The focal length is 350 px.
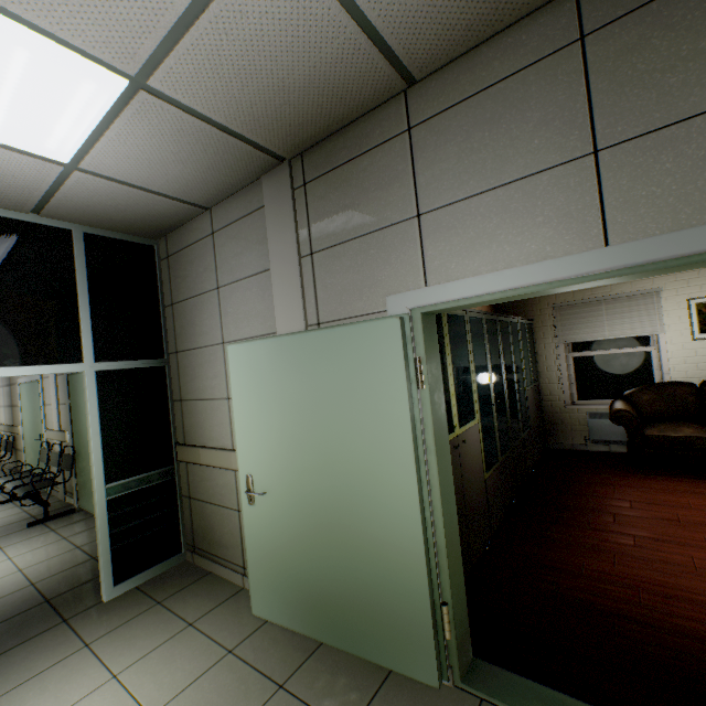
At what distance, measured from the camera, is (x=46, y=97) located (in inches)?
69.0

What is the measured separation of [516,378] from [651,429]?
5.74 feet

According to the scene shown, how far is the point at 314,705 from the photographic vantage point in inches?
75.3

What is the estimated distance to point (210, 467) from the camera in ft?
10.8

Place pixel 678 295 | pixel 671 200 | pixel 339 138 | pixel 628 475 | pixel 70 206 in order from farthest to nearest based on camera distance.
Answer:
pixel 678 295, pixel 628 475, pixel 70 206, pixel 339 138, pixel 671 200

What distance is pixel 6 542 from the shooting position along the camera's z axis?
4488mm

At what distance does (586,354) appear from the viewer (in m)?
5.79

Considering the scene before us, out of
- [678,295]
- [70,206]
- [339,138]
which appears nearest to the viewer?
[339,138]

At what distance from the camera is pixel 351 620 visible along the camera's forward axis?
7.14ft

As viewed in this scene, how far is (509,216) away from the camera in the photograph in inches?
66.3

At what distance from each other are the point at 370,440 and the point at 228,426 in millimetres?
1578

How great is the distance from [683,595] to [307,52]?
402 centimetres

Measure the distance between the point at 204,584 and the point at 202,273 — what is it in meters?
2.79

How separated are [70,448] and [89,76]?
19.7ft

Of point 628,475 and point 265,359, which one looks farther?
point 628,475

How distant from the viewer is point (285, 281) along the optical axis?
2.57 m

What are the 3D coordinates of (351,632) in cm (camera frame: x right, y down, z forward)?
(-1, 173, 218)

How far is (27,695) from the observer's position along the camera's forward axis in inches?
85.2

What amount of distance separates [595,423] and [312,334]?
212 inches

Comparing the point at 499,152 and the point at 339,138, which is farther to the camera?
the point at 339,138

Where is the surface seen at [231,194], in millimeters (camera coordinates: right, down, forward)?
(-997, -1295, 2889)

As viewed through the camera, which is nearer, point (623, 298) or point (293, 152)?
point (293, 152)

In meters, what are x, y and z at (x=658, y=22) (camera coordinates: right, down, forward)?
(1.16, -1.26, 1.34)
